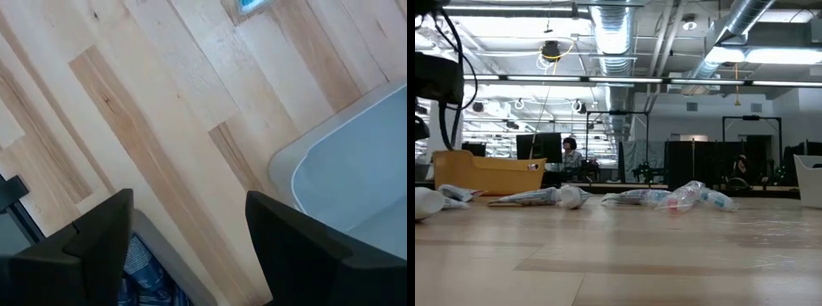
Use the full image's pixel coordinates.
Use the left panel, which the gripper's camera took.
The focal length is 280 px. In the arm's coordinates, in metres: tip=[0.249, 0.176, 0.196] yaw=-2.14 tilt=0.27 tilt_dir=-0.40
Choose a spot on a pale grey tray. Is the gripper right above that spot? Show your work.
Pale grey tray: pixel (367, 161)
Spot straight below the gripper: (182, 154)
Error right in the image: about 0.211 m
Error up in the image: about -0.007 m
Image right, in the arm's axes = (cos(yaw), sin(yaw)) = (cos(-2.14), sin(-2.14)) = (-0.539, -0.842)
Image up, in the arm's axes = (-sin(yaw), cos(yaw)) = (0.842, -0.539)
Move = error right * image right + error up * image up = 0.211 * (-0.539, -0.842) + (-0.007) * (0.842, -0.539) = (-0.120, -0.174) m
Target = tip + move = (0.249, 0.176) + (-0.120, -0.174) = (0.129, 0.002) m
Distance to move = sqrt((-0.120)^2 + (-0.174)^2) = 0.211 m
Lined up (within 0.02 m)? 0.211 >= 0.02, so no
